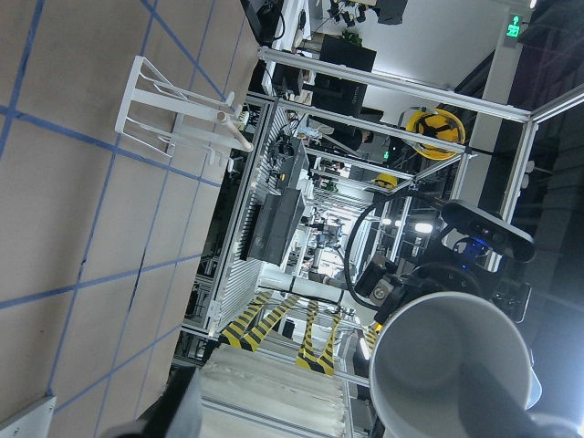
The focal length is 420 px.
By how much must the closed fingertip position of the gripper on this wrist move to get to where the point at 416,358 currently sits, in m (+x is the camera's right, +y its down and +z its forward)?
(0.069, 0.034, 0.121)

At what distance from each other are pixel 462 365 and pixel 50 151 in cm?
54.9

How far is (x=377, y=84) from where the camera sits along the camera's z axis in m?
1.43

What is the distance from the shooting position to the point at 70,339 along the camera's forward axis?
0.74 m

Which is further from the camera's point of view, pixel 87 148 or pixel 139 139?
pixel 139 139

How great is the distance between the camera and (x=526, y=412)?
113 mm

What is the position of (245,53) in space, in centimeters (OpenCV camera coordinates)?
(-14.8, -51.3, 129.5)

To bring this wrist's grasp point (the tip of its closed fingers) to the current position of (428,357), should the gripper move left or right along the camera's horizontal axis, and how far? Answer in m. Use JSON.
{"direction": "right", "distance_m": 0.077}

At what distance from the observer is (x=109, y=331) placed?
2.924 feet

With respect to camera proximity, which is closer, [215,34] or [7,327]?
[7,327]

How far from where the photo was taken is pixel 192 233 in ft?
4.15

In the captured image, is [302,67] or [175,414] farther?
[302,67]

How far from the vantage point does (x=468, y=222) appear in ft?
1.22

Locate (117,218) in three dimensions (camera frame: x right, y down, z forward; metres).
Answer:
(-0.329, -0.004, 0.787)

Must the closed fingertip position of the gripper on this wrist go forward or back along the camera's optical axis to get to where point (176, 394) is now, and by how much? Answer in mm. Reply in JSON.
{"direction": "back", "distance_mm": 36}

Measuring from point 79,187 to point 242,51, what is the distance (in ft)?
2.57

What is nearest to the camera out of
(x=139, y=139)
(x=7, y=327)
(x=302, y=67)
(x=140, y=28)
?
(x=7, y=327)

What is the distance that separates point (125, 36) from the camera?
25.80 inches

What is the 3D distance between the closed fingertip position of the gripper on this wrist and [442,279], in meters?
0.23

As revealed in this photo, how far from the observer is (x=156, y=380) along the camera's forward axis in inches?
52.49

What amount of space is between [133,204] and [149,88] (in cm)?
22.8

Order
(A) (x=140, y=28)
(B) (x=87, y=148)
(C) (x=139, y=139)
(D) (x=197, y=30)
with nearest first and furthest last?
1. (B) (x=87, y=148)
2. (A) (x=140, y=28)
3. (C) (x=139, y=139)
4. (D) (x=197, y=30)

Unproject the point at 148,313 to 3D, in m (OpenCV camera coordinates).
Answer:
(-0.376, 0.239, 1.090)

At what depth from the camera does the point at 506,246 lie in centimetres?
36.3

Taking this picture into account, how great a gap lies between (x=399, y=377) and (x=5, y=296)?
521mm

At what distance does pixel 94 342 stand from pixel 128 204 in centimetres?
28.3

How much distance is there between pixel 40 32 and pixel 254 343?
186.0 centimetres
